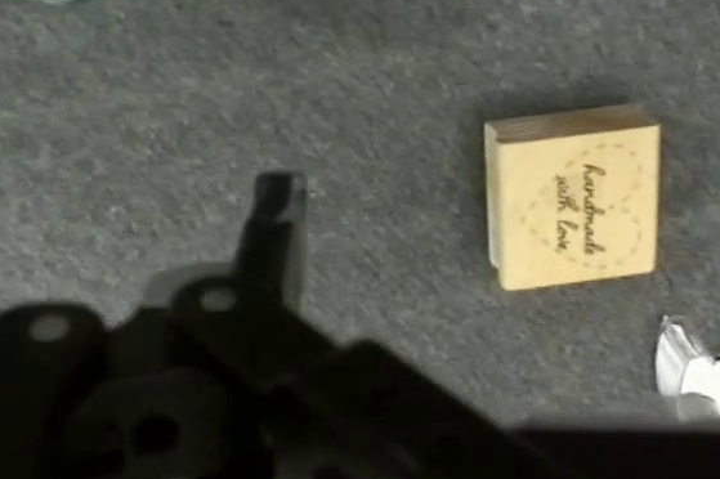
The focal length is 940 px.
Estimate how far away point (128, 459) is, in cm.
11.3
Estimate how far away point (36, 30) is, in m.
0.281
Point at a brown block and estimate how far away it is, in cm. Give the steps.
Pixel: (571, 159)
Endpoints: (488, 206), (658, 187)
Size in pixels = sqrt((658 - 488)**2 + (206 - 187)**2) = 171 px
True size ~ 5.3 cm
Depth = focal length * true size / size in pixels = 940 * 5.3 / 171 = 29.1 cm
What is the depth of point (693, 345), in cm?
34.4
